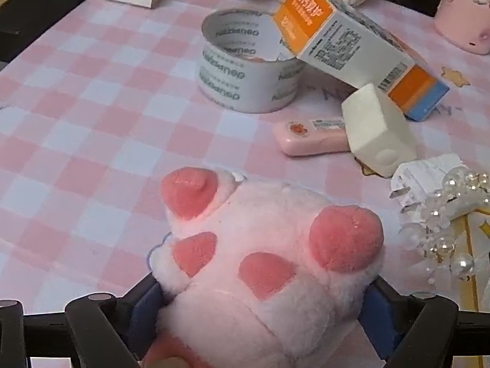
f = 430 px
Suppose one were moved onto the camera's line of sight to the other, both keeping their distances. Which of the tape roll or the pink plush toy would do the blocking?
the pink plush toy
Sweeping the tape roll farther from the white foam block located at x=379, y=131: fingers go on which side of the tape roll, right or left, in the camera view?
right
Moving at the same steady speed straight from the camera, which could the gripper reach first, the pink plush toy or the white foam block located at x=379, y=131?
the pink plush toy
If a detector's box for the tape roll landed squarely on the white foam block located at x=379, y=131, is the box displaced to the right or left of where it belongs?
right
